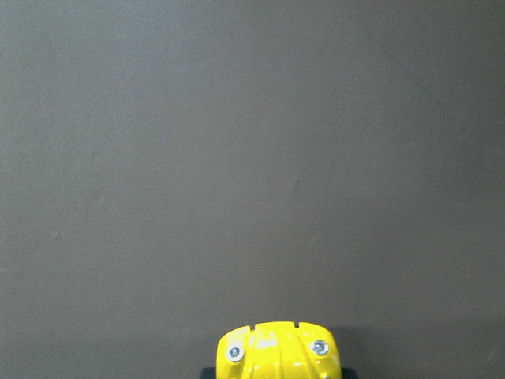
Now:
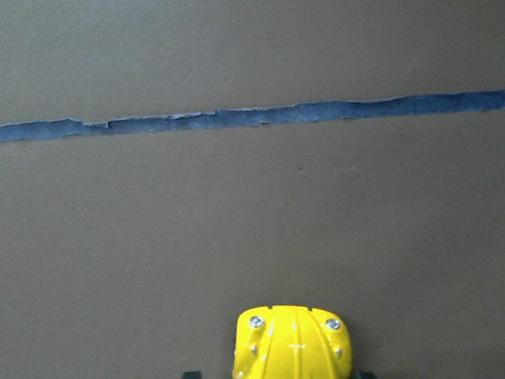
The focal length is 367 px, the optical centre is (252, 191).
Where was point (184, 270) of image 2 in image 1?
out of view
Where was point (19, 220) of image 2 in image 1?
out of view
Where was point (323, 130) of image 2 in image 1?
out of view
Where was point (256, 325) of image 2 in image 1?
moved
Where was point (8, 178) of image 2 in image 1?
out of view
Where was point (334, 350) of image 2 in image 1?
moved
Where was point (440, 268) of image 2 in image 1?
out of view
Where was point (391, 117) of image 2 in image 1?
out of view
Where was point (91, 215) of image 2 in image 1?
out of view
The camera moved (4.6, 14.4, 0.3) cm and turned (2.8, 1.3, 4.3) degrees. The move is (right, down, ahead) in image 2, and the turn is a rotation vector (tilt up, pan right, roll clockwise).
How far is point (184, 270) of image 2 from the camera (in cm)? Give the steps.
Match in image 1: out of view, so can't triangulate
Depth by eye ≈ 16.7 cm
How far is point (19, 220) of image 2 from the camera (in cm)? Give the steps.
Match in image 1: out of view, so can't triangulate
Depth by eye ≈ 16.8 cm
